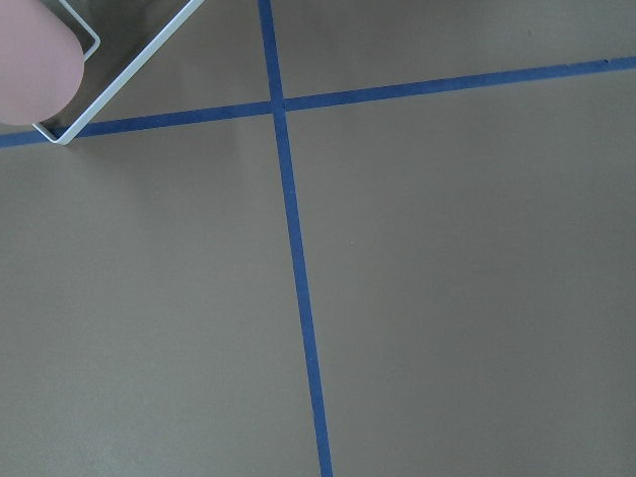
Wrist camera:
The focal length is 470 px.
the depth at the point at (24,144)? [metres] Digits only.
0.366
How far does the camera sit from the point at (264,400)? [metres] Digits only.
0.389
I want to know how far the point at (16,172) is from the camera. [metres] Digits only.
0.368
Checking: how far is the point at (63,337) from the point at (281,326)? [metres] Digits only.
0.176
How much distance separates the camera from the point at (615,47)? [metres] Digits only.
0.373
Let me know whether the point at (242,253) is farther from the camera than 0.2 m. Yes or no?
Yes.
Checking: how far is the point at (242,253) from the point at (264,400)? [metres] Digits only.
0.123
What is the depth value of the point at (63,337)? [metres] Digits only.
0.379
